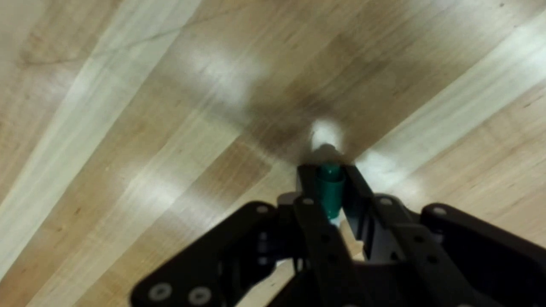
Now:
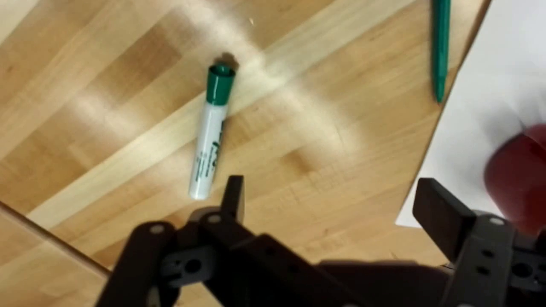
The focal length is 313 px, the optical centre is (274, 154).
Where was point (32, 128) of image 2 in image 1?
[104, 268]
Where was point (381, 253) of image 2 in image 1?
out of view
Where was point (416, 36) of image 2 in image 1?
out of view
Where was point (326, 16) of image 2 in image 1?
[461, 88]
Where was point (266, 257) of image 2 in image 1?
on the gripper
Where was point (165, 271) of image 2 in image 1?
on the gripper
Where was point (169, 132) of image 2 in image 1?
hidden
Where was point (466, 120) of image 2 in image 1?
out of view
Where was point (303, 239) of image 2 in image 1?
out of view
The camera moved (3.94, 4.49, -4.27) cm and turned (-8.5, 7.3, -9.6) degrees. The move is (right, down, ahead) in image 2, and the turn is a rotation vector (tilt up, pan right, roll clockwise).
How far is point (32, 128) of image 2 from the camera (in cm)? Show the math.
Same point in image 1: (104, 268)
Lens distortion: small
With the camera's turn undone = (104, 268) rotated by (8.5, -7.3, 9.6) degrees = (42, 191)
Disparity in y = 191 - 128 = 63 px
Pixels from centre = 191 - 154 = 37 px
Depth = (focal length × move down - pixels from centre × move ahead) / disparity = (313 × 4.49 - 37 × (-4.27)) / 63 = (1405.37 - (-157.99)) / 63 = 1563.36 / 63 = 24.8 cm
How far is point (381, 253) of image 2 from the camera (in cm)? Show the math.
Same point in image 1: out of view, so can't triangulate
Depth by eye ≈ 31.3 cm
